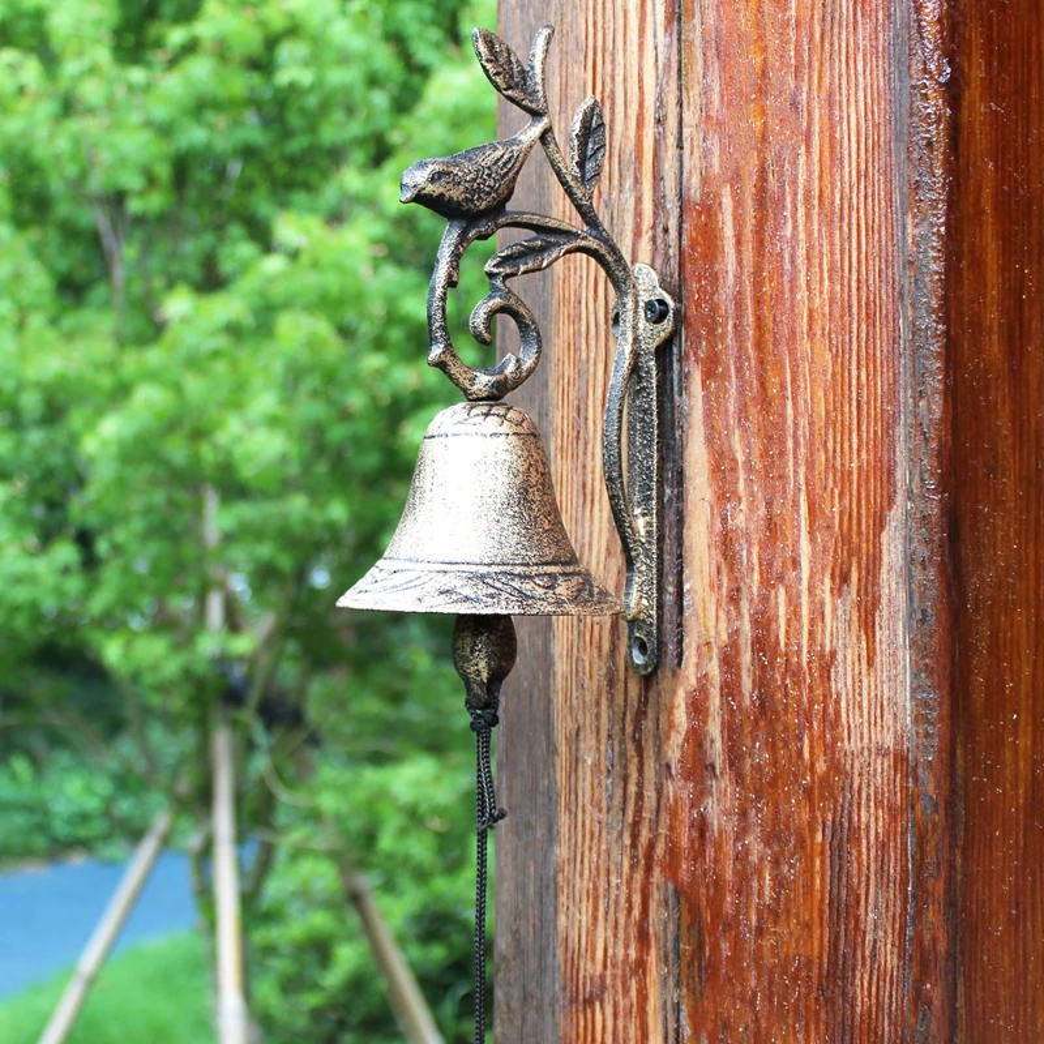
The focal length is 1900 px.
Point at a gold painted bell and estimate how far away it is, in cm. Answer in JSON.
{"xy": [480, 527], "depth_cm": 70.1}
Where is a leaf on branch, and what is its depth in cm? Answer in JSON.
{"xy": [587, 144], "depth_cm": 72.7}
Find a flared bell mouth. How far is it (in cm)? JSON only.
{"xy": [480, 590], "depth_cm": 68.0}
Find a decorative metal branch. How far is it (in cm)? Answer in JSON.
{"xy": [552, 240], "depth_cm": 70.9}
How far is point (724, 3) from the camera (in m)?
0.70
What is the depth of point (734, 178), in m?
0.70
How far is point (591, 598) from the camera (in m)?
0.70
